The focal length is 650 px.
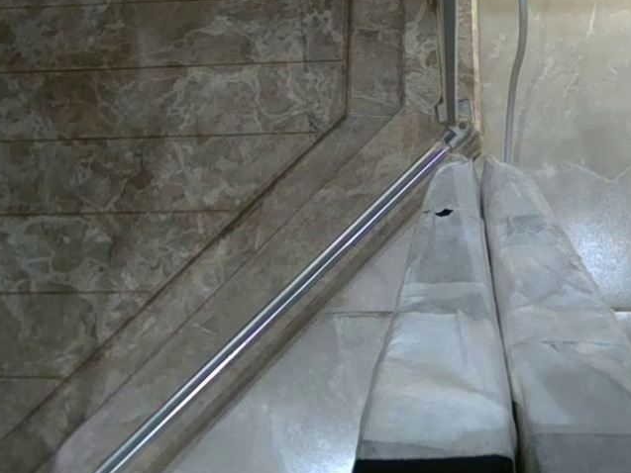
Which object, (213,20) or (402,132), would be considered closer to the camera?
(402,132)

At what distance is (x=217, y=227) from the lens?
2.033ft

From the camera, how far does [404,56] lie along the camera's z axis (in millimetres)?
614

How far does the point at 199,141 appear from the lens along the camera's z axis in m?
0.642

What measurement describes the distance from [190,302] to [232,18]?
28.8cm

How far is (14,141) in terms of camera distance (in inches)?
26.76

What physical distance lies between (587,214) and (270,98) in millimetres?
325

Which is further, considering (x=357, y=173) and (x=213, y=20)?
(x=213, y=20)

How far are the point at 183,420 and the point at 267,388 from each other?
7.4 cm

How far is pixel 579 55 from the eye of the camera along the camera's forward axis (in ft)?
1.981

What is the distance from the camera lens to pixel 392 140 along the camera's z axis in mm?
593

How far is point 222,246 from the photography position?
2.017 feet

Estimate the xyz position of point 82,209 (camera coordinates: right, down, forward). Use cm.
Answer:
(-21.5, -2.7, 64.9)

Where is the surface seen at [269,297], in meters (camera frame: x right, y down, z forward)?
(-0.038, 0.052, 0.580)

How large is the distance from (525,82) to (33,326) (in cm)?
51.5

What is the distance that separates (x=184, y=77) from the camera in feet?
2.169

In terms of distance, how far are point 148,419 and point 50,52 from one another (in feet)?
1.254

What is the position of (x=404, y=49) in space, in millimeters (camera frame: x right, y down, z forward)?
(87, -183, 616)

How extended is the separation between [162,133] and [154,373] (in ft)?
0.744

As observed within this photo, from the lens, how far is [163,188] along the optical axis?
0.638 m

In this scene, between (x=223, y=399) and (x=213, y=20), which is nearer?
(x=223, y=399)
